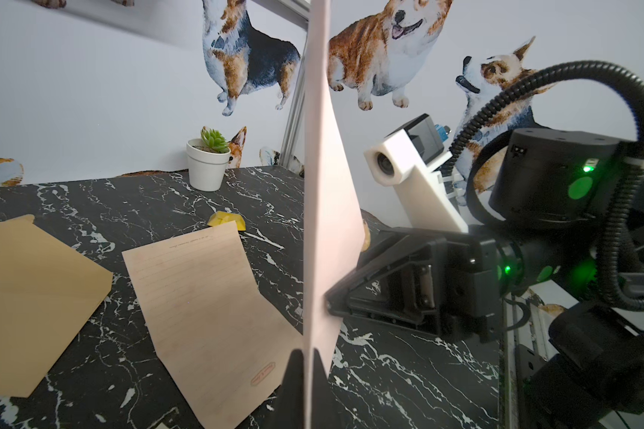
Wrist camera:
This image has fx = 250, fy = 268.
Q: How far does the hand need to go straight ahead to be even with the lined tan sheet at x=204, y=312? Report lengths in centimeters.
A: roughly 15.4 cm
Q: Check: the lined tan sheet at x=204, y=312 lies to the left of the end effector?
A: yes
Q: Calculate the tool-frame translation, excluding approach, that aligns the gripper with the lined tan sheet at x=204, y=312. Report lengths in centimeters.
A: left: 11.9 cm, down: 13.5 cm
